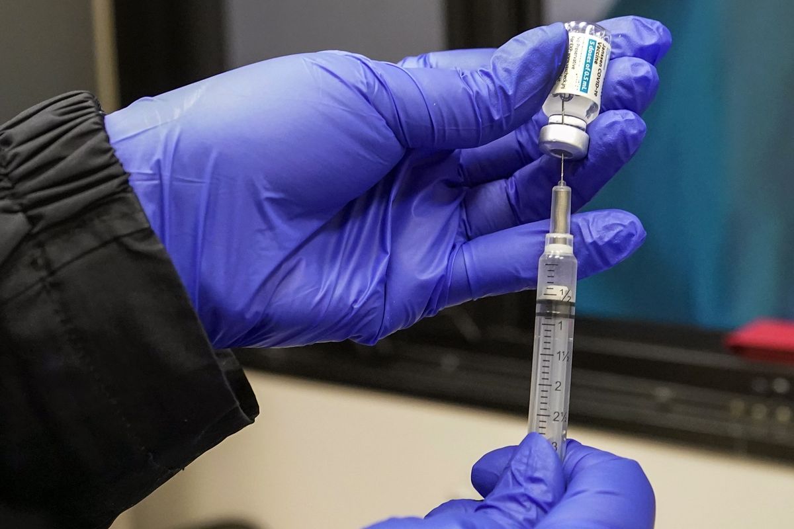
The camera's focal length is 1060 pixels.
Judging by the image, how wide do you think the syringe at [553, 323] is, in mm?
About 10 millimeters.

Measure longest side of the needle at [562, 153]. Use mm.
About 24 millimeters.

Give me a length estimate for the metal crimp cap at [564, 141]. Use mm.
About 14 millimeters.

How long would the glass vial at [576, 92] be if I held it up to a ruler, in mm?
About 36 millimeters.

i need the depth for the glass vial at [576, 92]
Use mm.
About 276 millimeters.

